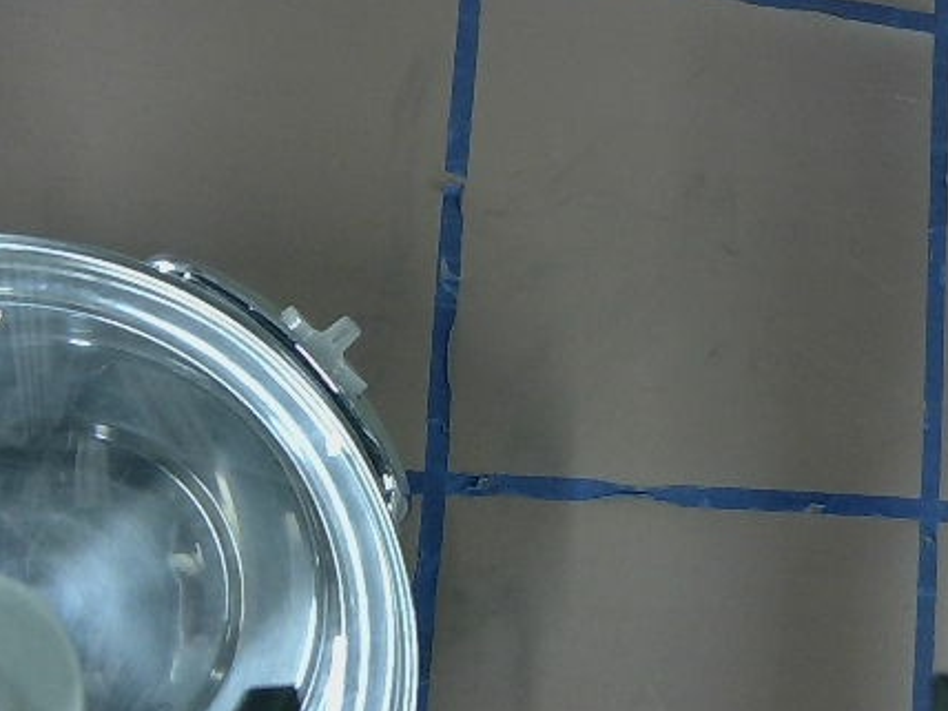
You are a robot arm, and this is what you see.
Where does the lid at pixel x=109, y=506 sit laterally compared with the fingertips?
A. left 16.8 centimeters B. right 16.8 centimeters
A
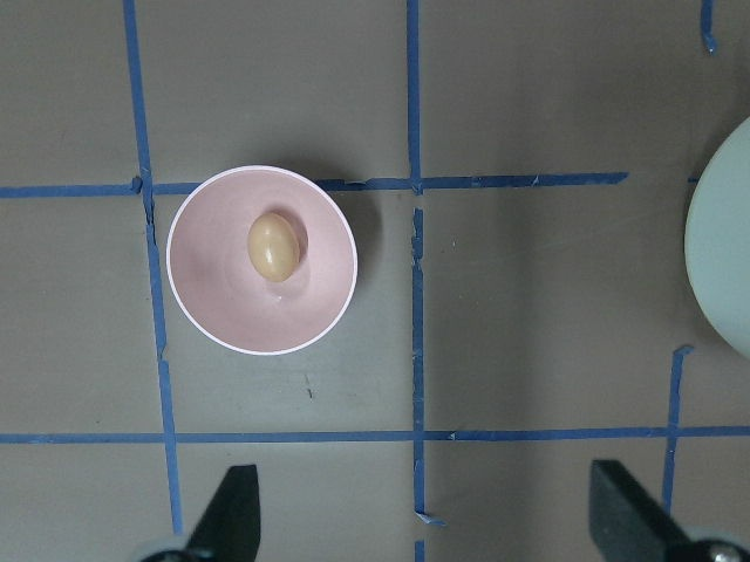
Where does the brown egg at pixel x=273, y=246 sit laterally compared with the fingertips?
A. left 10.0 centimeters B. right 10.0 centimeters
A
